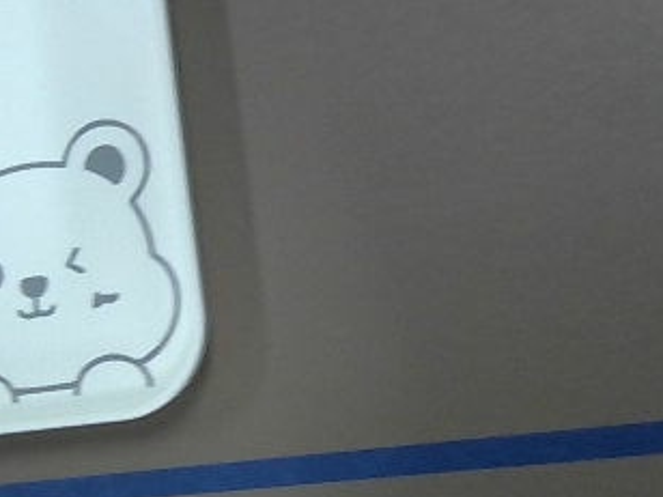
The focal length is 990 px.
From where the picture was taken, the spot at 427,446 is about 330 mm away.
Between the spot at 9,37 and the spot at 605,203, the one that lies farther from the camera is the spot at 9,37.
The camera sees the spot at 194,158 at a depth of 364 mm.
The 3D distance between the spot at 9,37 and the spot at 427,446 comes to 227 mm.
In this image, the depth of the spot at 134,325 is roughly 361 mm.
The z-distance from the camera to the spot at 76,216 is 373 mm.
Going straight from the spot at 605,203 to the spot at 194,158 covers 144 mm.
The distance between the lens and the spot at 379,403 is 335 mm.
